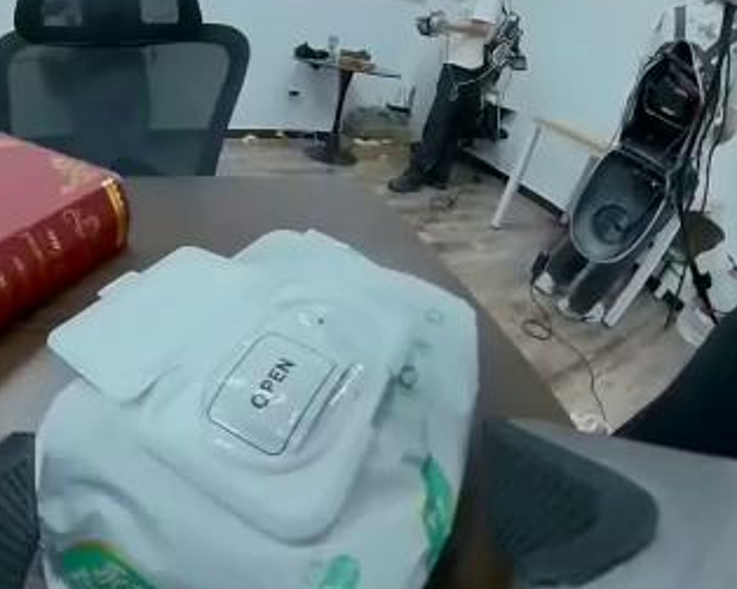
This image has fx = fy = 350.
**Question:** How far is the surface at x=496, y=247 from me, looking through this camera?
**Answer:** 217.7 cm, roughly.

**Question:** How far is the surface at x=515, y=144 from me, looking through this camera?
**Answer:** 307.8 cm, roughly.

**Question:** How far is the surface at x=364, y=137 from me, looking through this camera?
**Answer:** 293.2 cm, roughly.

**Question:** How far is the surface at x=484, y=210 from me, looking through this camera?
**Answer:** 262.9 cm, roughly.

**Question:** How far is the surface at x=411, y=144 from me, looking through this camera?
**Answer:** 312.3 cm, roughly.

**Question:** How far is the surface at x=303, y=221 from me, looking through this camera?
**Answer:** 27.6 cm, roughly.

